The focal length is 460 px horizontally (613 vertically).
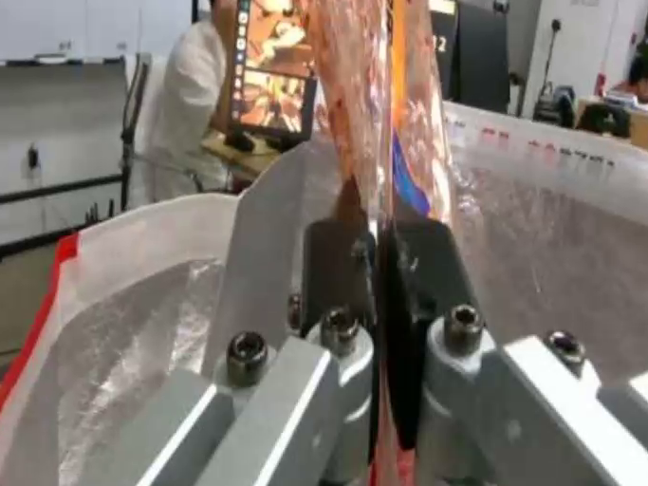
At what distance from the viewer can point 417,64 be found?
15.1 cm

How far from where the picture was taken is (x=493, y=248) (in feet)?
0.907

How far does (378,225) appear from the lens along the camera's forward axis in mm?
126

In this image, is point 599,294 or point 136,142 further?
point 136,142

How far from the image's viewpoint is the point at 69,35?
2.355 metres

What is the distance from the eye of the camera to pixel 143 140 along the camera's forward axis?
178.8cm

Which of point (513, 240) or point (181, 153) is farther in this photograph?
point (181, 153)

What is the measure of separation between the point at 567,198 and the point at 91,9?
2.731 meters

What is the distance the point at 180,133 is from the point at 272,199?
1537 millimetres

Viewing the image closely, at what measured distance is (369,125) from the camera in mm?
129

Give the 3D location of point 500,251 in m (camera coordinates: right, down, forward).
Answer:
(0.106, 0.003, 0.275)

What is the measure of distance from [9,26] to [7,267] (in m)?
0.928

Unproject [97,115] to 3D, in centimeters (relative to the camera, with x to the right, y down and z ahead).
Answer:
(-133.9, -56.9, 269.8)

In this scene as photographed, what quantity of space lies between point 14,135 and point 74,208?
0.441 m

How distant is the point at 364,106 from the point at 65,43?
2697 millimetres

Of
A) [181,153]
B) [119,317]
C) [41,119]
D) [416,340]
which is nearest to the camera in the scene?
[416,340]

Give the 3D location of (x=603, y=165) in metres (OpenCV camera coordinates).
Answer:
(0.152, -0.032, 0.245)

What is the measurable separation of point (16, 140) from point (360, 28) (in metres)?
2.819

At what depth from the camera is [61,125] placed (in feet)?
8.392

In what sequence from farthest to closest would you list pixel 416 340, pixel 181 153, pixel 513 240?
pixel 181 153
pixel 513 240
pixel 416 340

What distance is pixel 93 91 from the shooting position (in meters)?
2.647

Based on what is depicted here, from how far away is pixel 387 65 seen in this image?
135 millimetres

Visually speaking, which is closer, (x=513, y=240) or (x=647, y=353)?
(x=647, y=353)
